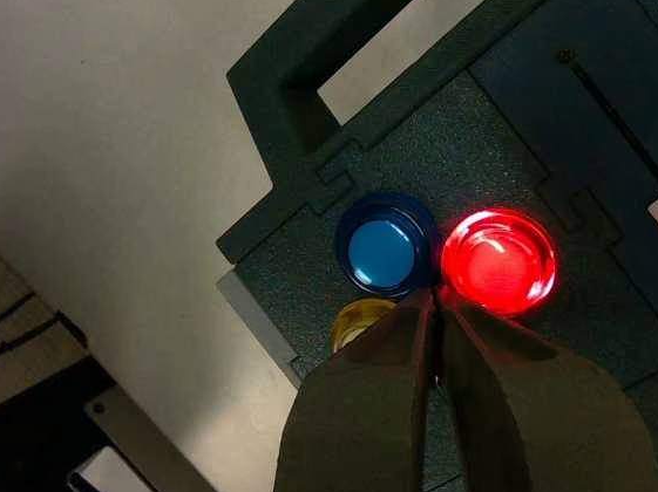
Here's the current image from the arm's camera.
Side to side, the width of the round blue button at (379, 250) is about 2 centimeters.
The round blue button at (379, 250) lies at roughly 14 centimeters from the camera.
